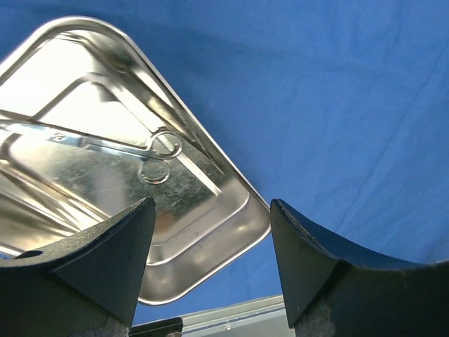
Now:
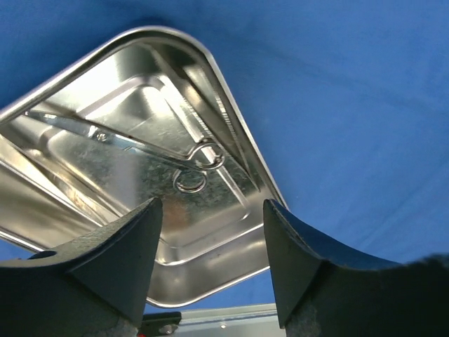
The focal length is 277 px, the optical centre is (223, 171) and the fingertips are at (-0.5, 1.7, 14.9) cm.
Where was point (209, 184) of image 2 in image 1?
[173, 173]
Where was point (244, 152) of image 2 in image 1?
[198, 137]
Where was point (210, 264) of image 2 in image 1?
[194, 257]
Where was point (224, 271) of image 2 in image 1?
[207, 261]
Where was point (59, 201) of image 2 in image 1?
[30, 208]
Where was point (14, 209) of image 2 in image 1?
out of view
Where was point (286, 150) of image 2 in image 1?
[239, 130]
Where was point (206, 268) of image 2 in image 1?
[191, 261]
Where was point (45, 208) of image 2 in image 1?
[17, 216]
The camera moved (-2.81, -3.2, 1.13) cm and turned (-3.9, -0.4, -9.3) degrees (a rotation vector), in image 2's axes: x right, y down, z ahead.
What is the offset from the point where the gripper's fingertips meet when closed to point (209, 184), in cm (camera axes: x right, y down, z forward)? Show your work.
In image 1: (173, 173)
Lens distortion: small
Without the rotation = (173, 173) rotated by (3.9, 0.4, 9.3) degrees = (177, 146)
Parallax in y = 146 − 184 = -38 px
Pixels from centre = 146 − 171 = -25 px
Depth = (focal length × move down − pixels from centre × move ahead) / parallax = (277 × (-3.2) − (-25) × 1.13) / (-38) = (-886.4 − (-28.25)) / (-38) = -858.15 / (-38) = 22.6 cm
Right of the camera = (x − centre x) × depth / focal length = (209 − 223) × 22.6 / 277 = -1.1 cm
Down from the camera = (y − centre y) × depth / focal length = (184 − 171) × 22.6 / 277 = 1.1 cm
Offset = (right, down, depth) − fingertips = (-1.1, 1.1, 22.6) − (-0.5, 1.7, 14.9) = (-0.6, -0.6, 7.7) cm
If I closed now, would that point be between the fingertips? no
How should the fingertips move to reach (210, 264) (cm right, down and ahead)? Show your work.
In image 1: (194, 257)
Lens distortion: small
Without the rotation = (194, 257) rotated by (3.9, 0.4, 9.3) degrees = (185, 231)
Parallax in y = 231 − 264 = -33 px
Pixels from centre = 231 − 171 = 60 px
Depth = (focal length × move down − pixels from centre × move ahead) / parallax = (277 × (-3.2) − 60 × 1.13) / (-33) = (-886.4 − 67.8) / (-33) = -954.2 / (-33) = 28.9 cm
Right of the camera = (x − centre x) × depth / focal length = (210 − 223) × 28.9 / 277 = -1.4 cm
Down from the camera = (y − centre y) × depth / focal length = (264 − 171) × 28.9 / 277 = 9.7 cm
Offset = (right, down, depth) − fingertips = (-1.4, 9.7, 28.9) − (-0.5, 1.7, 14.9) = (-0.9, 8.0, 14.0) cm
If I closed now, would that point be between the fingertips? no
